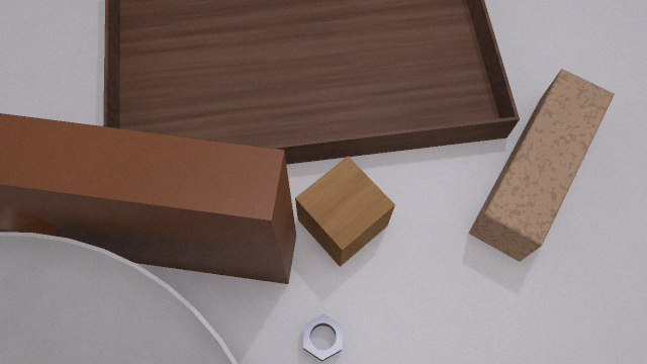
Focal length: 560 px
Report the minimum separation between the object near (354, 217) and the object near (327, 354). about 2.7 cm
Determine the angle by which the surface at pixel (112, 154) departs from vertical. about 90°
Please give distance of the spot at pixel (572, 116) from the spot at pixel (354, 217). about 12.9 cm
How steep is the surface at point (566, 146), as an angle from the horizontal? about 0°
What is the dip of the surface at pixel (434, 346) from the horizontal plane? about 0°
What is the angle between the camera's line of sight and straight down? about 22°
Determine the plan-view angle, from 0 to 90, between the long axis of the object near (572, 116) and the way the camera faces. about 31°
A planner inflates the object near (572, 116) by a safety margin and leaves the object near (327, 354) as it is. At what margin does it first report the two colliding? about 8.6 cm
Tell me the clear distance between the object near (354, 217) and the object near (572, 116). about 4.4 cm
